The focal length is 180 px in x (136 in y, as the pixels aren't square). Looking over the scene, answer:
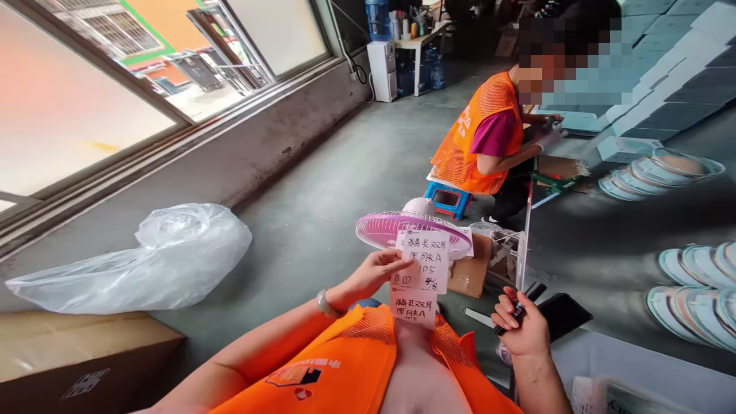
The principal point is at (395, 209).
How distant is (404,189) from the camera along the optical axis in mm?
1758

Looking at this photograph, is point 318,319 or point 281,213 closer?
point 318,319

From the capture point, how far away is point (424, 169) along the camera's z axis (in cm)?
183.0

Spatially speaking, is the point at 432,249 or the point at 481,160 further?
the point at 481,160

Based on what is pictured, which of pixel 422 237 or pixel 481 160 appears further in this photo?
pixel 481 160

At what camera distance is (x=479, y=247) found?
0.865 metres

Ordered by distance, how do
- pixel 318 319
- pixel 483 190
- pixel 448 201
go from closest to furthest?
pixel 318 319 < pixel 483 190 < pixel 448 201

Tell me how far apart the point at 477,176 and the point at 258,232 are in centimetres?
189.7

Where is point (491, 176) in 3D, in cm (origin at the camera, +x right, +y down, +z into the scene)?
(48.4, -21.8, 92.2)

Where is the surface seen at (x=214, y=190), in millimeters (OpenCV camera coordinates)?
(-1765, -239, 1777)

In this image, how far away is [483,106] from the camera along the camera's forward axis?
604 mm

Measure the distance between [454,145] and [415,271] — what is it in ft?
2.639

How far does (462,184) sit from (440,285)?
83.3 centimetres

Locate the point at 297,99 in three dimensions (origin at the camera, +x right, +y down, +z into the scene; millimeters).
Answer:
(-1043, -1543, 1945)

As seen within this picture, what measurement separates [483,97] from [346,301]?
0.850 m

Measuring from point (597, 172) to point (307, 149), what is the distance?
264.0 cm

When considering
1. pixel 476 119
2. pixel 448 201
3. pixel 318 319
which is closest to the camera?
pixel 318 319

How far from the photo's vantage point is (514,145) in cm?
66.7

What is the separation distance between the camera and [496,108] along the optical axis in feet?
1.902

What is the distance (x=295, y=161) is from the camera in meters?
2.239

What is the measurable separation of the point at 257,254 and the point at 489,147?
5.989 ft

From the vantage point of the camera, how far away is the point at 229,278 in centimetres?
134.7

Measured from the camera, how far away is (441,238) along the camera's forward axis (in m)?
0.320
